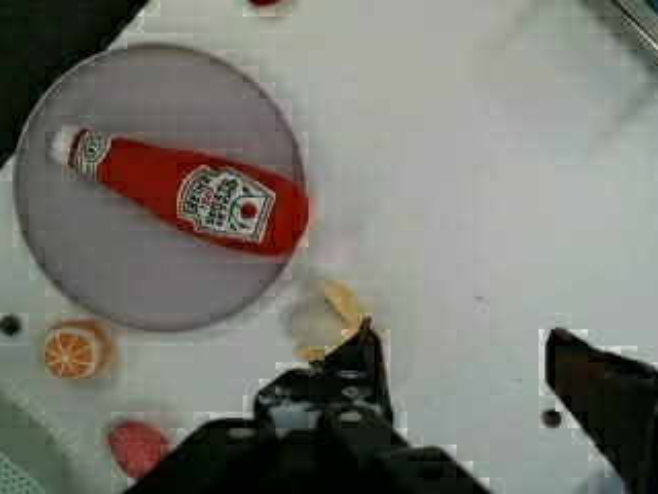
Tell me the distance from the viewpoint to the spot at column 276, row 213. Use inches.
20.8
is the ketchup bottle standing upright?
No, lying on its side.
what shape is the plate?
Round.
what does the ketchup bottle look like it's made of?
It looks like soft fabric, like a plush toy.
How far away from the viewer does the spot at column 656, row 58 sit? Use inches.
22.4
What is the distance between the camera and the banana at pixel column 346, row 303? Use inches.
22.2
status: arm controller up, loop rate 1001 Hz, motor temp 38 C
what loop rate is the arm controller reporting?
The arm controller reports a loop rate of 1001 Hz.
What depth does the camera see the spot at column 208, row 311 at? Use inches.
22.5
